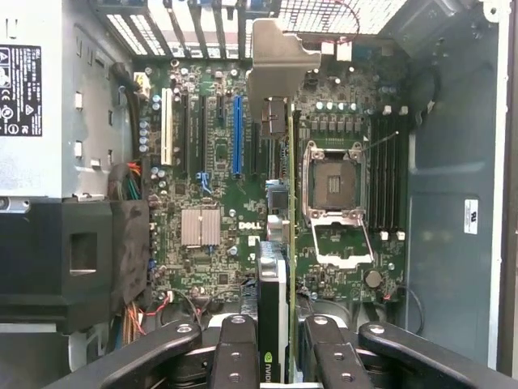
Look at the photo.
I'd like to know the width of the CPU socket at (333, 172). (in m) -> 0.078 meters
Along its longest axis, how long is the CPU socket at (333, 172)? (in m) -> 0.139 meters
